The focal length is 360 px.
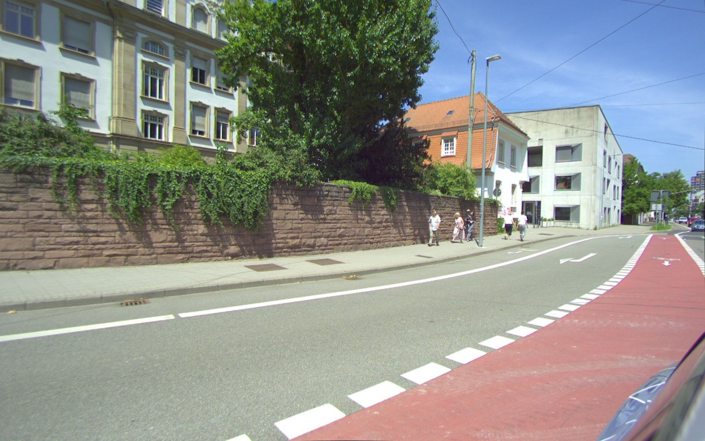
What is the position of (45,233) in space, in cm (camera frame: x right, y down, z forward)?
(-690, 38, 832)

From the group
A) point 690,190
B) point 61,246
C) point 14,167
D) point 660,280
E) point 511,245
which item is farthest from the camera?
point 690,190

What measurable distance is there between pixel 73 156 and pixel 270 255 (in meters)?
5.64

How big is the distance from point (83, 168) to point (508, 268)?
11602 mm

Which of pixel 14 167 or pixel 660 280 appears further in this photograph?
pixel 660 280

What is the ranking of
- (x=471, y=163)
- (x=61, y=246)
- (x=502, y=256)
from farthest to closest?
1. (x=471, y=163)
2. (x=502, y=256)
3. (x=61, y=246)

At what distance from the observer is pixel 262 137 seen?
15.9 metres

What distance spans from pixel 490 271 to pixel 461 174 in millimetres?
11075

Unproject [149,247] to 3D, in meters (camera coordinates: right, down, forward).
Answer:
(-5.11, 0.77, 9.38)

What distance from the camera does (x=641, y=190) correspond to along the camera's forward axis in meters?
63.8

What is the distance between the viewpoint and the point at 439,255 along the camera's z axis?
44.0 ft

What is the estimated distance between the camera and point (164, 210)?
935cm

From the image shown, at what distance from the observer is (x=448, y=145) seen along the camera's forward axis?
2851 cm

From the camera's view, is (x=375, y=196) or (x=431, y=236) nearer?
(x=375, y=196)

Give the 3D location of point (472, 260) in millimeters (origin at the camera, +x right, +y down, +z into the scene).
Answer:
(4429, 1497, 12982)

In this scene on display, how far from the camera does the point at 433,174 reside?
70.4ft

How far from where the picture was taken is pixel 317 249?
12491 mm

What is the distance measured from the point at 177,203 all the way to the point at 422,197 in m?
11.1

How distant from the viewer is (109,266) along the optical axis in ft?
29.0

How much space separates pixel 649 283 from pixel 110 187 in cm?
1301

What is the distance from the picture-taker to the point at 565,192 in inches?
1692

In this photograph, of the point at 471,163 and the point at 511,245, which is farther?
the point at 471,163

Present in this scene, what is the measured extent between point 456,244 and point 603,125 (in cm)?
3736
